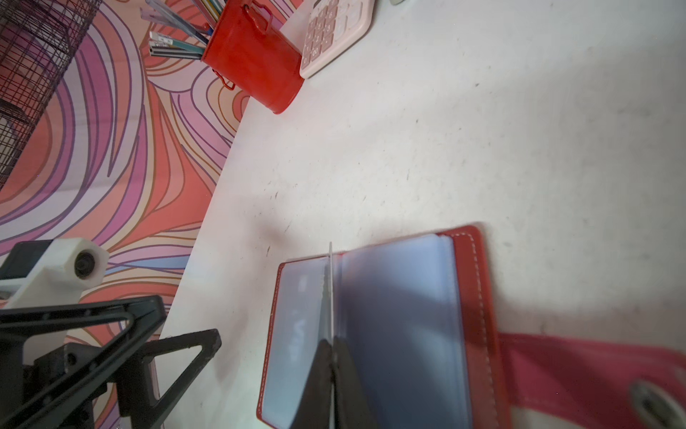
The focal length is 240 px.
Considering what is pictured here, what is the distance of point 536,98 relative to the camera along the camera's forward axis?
11.1 cm

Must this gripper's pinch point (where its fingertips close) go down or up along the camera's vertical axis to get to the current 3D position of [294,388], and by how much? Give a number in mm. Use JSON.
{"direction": "down", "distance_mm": 50}

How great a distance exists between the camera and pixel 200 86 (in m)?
0.550

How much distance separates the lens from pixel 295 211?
0.237m

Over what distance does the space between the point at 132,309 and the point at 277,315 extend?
89 millimetres

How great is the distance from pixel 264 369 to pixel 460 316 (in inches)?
5.71

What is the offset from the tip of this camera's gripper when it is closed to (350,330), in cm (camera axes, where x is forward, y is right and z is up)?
(4.1, 1.0, -1.0)

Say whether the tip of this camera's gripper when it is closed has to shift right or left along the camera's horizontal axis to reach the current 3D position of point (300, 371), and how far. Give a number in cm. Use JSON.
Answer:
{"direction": "left", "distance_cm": 2.0}

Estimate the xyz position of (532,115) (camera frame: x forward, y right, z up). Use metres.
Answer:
(0.110, 0.092, 0.042)

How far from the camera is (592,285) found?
0.080 meters

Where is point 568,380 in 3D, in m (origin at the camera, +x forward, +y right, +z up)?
(0.075, 0.075, -0.049)

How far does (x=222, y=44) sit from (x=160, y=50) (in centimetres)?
7.2

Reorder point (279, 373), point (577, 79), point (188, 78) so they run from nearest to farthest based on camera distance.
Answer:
point (577, 79) → point (279, 373) → point (188, 78)

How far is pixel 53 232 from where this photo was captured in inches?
16.22

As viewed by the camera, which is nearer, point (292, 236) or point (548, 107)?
point (548, 107)

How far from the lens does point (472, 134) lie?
12.8cm

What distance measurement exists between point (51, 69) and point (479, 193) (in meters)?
0.630

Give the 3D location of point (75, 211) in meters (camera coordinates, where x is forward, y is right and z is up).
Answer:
(0.429, -0.458, 0.005)

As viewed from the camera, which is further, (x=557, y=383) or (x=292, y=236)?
(x=292, y=236)

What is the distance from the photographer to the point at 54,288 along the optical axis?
0.169 metres

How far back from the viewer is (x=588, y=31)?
4.13 inches

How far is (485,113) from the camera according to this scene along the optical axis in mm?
127

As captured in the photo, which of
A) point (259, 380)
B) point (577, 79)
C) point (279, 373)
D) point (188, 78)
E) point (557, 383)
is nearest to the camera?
point (557, 383)

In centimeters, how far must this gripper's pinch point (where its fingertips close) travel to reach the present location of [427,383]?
4.3

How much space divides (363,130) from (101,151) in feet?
1.709

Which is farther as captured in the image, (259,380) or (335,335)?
(259,380)

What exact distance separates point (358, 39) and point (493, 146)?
19.9cm
